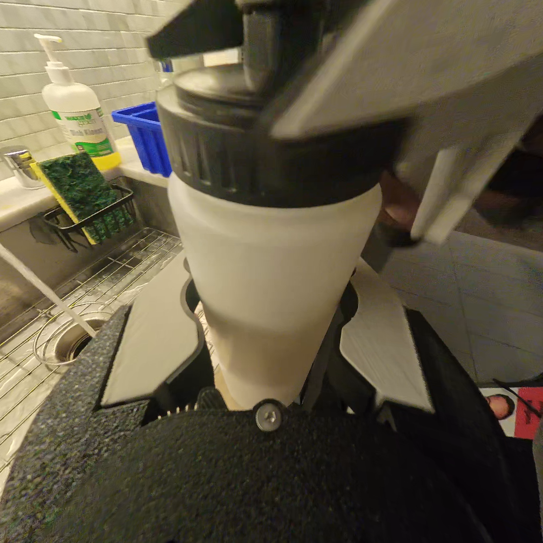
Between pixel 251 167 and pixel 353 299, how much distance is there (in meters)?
0.072

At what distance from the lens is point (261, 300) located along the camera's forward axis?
73mm

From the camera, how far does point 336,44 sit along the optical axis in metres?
0.035

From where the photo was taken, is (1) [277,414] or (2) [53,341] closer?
(1) [277,414]

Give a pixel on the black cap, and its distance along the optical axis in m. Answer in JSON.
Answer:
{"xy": [264, 165], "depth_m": 0.045}

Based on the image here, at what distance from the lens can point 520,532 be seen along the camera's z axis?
0.132 feet

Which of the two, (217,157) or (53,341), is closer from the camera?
(217,157)

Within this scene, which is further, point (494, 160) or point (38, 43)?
point (38, 43)

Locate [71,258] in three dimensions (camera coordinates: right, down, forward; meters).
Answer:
(-0.409, -0.027, 0.465)

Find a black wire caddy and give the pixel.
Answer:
(118,211)

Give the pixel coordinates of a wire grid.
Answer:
[123, 264]

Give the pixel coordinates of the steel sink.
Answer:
(27, 264)

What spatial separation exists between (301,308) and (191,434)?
0.150 ft

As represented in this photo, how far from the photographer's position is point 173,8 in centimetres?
60.9

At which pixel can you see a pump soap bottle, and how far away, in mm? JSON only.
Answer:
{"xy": [76, 111], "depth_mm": 398}

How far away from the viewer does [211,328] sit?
0.107 m

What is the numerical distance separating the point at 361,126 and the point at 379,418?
7.1 centimetres

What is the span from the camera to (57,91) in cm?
38.2

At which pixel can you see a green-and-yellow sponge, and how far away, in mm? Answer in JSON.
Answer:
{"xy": [79, 188], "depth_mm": 417}

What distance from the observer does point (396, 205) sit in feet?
0.342

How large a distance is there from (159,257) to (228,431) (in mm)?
565

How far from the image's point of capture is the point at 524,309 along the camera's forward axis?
137.4 centimetres

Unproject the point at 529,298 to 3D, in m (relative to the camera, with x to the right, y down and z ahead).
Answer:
(1.631, 0.171, 1.442)
